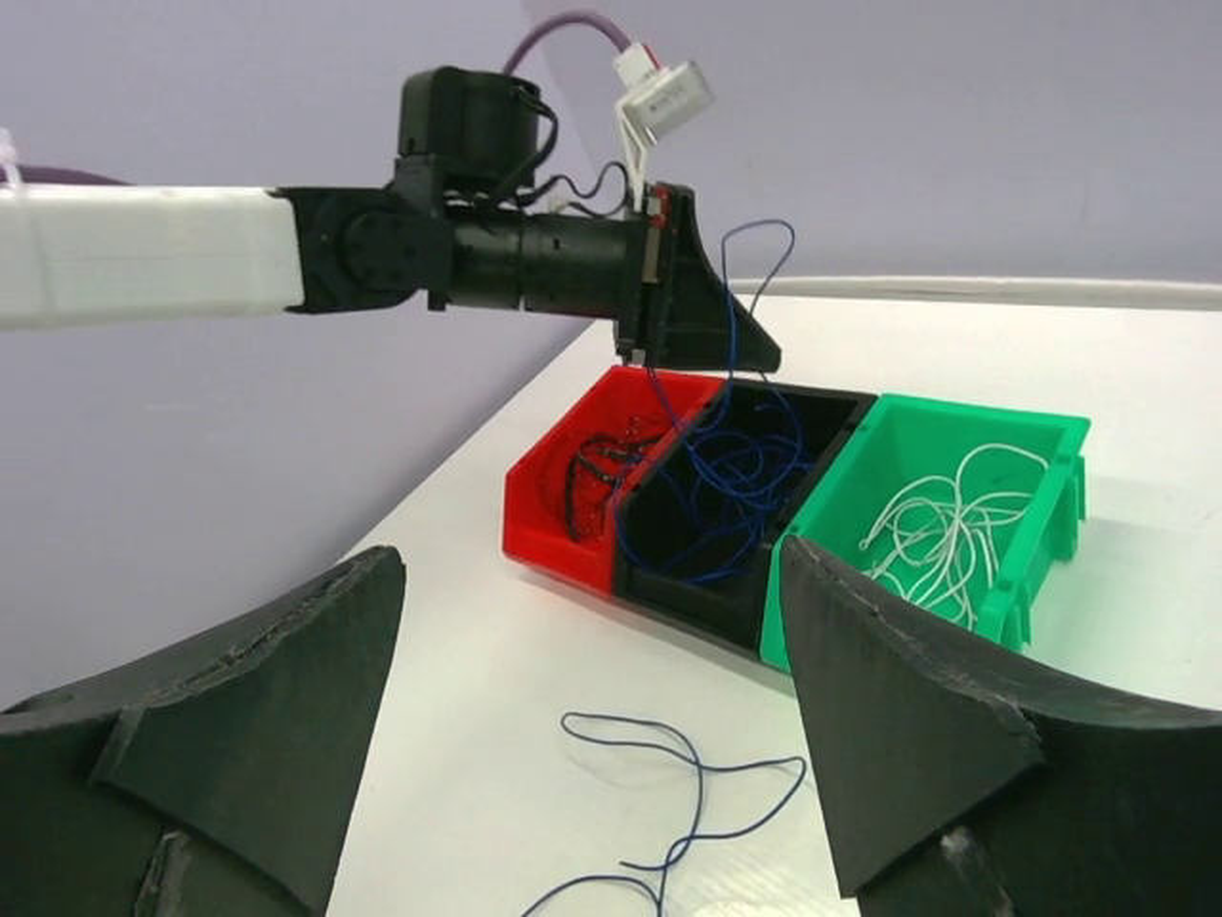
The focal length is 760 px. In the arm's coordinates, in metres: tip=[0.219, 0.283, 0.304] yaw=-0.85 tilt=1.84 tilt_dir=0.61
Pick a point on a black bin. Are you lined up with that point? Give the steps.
Black bin: pixel (722, 606)
Where the gripper would land if lowered vertically: below the picture
Gap right in the picture ≈ -0.023 m
Gap up in the picture ≈ 0.210 m
Picture right, in the arm's axes = (cos(yaw), sin(yaw)) = (cos(-0.85), sin(-0.85)) = (0.660, -0.751)
Picture up, in the arm's axes = (-sin(yaw), cos(yaw)) = (0.751, 0.660)
Move = gap right × picture right + gap up × picture up = -0.023 × (0.660, -0.751) + 0.210 × (0.751, 0.660) = (0.143, 0.156) m
New position = tip + move = (0.219, 0.283) + (0.143, 0.156) = (0.362, 0.439) m
Distance to move = √(0.143² + 0.156²) = 0.212 m
Lined up (within 0.02 m)? 0.212 ≥ 0.02, so no
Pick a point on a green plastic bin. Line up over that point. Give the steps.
Green plastic bin: pixel (909, 438)
Where the gripper would land if lowered vertically: below the picture
Gap right in the picture ≈ 0.115 m
Gap up in the picture ≈ 0.288 m
Picture right, in the arm's axes = (cos(yaw), sin(yaw)) = (cos(-0.85), sin(-0.85)) = (0.660, -0.751)
Picture up, in the arm's axes = (-sin(yaw), cos(yaw)) = (0.751, 0.660)
Move = gap right × picture right + gap up × picture up = 0.115 × (0.660, -0.751) + 0.288 × (0.751, 0.660) = (0.292, 0.104) m
New position = tip + move = (0.219, 0.283) + (0.292, 0.104) = (0.511, 0.387) m
Distance to move = √(0.292² + 0.104²) = 0.310 m
Lined up to begin with (within 0.02 m)? 0.310 ≥ 0.02, so no
